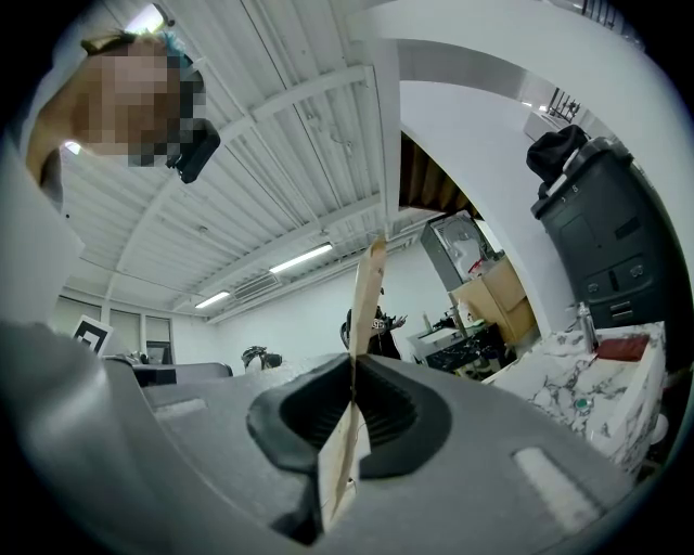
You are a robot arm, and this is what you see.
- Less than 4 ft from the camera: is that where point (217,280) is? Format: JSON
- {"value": false}
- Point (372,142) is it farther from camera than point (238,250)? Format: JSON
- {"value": false}
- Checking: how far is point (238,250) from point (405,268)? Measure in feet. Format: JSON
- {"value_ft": 10.9}
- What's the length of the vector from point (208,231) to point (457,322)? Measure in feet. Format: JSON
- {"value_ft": 10.5}
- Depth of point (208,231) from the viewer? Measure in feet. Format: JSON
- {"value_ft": 6.1}
